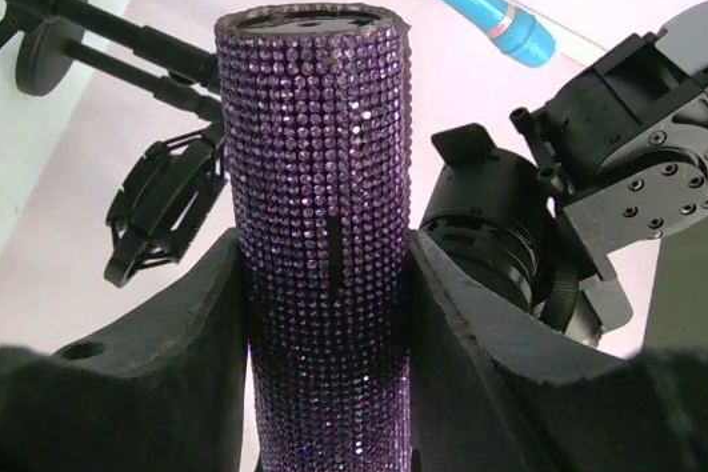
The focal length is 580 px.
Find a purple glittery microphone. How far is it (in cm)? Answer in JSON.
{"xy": [312, 58], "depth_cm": 9.3}
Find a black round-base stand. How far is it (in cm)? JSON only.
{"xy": [42, 58], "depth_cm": 49.9}
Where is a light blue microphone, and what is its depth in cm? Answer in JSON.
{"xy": [508, 24], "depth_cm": 54.1}
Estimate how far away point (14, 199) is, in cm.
63.7
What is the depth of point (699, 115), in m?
0.225
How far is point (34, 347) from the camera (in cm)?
69.2
